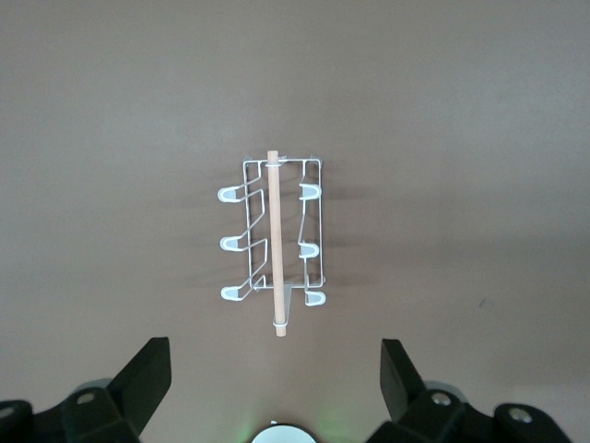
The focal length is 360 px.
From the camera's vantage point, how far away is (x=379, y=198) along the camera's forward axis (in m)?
0.626

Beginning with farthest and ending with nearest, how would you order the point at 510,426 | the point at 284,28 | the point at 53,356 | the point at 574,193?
the point at 53,356 → the point at 574,193 → the point at 284,28 → the point at 510,426

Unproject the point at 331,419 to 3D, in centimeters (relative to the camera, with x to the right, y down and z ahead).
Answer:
(6.7, 39.0, 71.5)

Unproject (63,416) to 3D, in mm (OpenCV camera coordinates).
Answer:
(-65, 53, 98)

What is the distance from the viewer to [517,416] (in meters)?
0.096

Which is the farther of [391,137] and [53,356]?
[53,356]

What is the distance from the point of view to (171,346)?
0.693 metres

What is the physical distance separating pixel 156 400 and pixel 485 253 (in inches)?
25.15

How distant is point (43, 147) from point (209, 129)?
299mm

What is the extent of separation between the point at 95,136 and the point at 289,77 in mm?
352

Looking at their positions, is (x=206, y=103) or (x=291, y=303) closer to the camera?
(x=206, y=103)

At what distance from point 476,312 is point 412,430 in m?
0.659

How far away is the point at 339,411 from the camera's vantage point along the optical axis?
0.711 m

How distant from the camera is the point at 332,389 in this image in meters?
0.701

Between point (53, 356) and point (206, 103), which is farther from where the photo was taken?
point (53, 356)

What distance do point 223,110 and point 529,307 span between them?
65.8 cm

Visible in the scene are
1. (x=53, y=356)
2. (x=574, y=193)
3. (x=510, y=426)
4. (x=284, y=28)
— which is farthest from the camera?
(x=53, y=356)

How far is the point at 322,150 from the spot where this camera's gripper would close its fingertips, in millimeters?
490

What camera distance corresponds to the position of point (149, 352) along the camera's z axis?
13.5cm

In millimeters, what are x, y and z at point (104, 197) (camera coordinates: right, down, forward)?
(-348, -51, 640)

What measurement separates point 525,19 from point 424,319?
1.735ft

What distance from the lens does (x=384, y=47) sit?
0.578m

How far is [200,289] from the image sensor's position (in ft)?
2.193

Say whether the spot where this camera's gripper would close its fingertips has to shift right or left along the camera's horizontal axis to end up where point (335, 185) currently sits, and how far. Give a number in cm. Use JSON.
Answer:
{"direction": "right", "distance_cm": 7.5}

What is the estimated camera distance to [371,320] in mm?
671

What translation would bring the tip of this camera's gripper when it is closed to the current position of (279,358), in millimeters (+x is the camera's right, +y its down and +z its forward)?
(-25, 196, 527)

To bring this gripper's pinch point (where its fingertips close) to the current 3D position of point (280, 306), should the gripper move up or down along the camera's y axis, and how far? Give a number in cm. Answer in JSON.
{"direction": "down", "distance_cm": 4.7}
